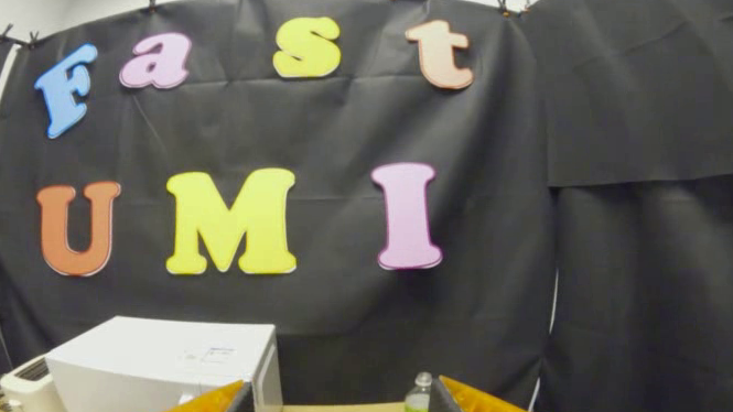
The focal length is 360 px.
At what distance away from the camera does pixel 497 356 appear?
934mm

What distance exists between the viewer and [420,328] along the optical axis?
918 millimetres

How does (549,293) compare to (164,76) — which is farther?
(549,293)

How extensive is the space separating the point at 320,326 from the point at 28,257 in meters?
1.000

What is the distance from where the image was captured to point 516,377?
93.7cm

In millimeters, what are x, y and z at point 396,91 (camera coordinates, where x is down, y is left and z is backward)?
(-372, -90, -958)

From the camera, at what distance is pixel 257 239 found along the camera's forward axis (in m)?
0.896

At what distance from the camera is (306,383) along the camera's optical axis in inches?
34.05

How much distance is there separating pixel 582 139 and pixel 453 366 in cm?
82.6

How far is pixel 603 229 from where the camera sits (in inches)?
30.20

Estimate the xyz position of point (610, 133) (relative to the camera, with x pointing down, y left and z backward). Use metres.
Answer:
(-0.229, -0.618, -0.717)

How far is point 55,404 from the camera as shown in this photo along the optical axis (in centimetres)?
36.8

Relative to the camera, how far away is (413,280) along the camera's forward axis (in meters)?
0.927

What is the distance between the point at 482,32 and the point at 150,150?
1.116 m

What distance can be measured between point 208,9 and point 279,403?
1327mm

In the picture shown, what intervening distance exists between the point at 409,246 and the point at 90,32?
137.5 cm

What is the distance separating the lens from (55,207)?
2.503 feet

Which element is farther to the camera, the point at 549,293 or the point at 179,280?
the point at 549,293

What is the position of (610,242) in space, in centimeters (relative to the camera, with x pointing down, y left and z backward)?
(8.0, -63.0, -74.1)

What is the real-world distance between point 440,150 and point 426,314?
1.693ft

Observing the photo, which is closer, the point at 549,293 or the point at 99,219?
the point at 99,219
